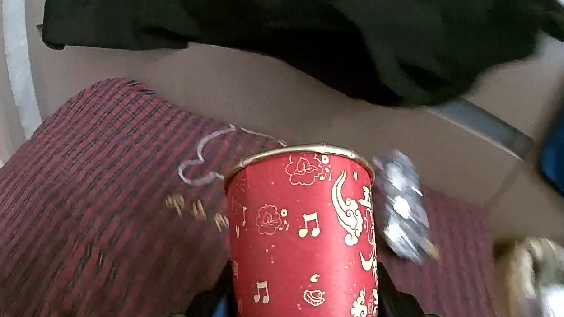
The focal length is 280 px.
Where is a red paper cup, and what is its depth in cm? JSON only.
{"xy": [303, 273], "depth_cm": 7.9}
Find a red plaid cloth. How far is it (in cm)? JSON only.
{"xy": [77, 228], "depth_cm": 18.7}
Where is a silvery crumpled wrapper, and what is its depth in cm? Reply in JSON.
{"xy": [403, 205], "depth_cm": 24.1}
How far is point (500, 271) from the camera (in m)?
0.299
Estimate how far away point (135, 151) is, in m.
0.268
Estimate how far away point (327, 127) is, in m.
0.300
